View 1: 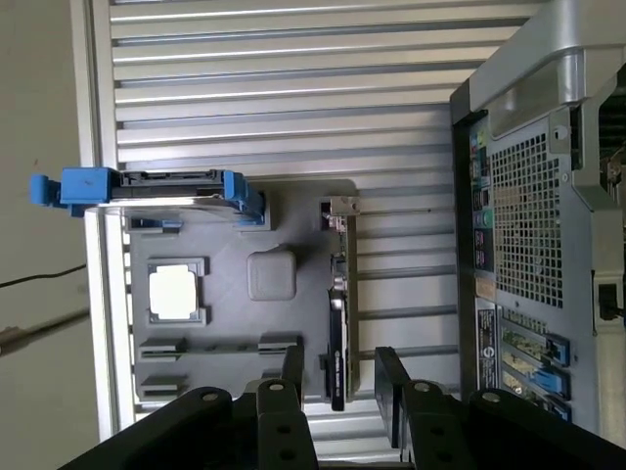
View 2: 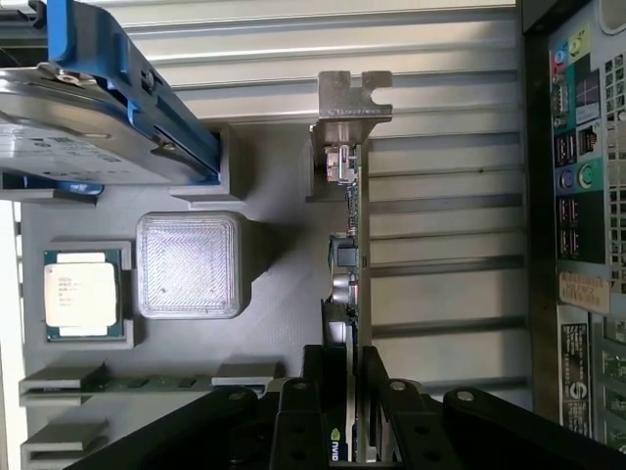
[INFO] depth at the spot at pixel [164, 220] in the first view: 33.9 cm.
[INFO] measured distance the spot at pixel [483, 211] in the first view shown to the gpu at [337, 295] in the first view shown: 14.7 cm.
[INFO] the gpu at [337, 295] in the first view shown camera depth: 30.2 cm.
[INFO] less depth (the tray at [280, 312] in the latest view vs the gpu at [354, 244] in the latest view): The gpu.
